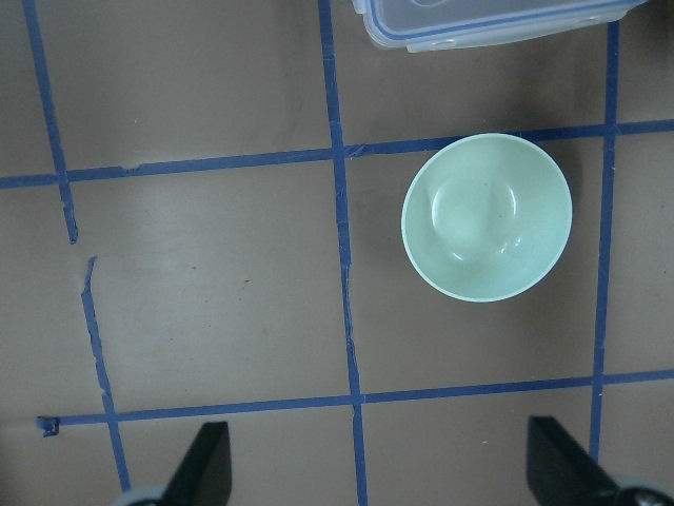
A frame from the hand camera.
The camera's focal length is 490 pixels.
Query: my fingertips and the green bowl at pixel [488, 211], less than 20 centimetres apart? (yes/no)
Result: No
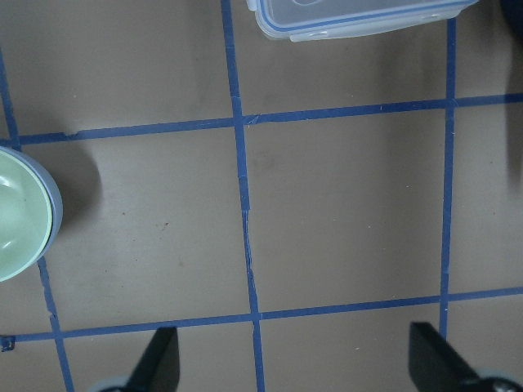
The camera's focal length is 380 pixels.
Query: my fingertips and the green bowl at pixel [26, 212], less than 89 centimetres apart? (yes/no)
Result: Yes
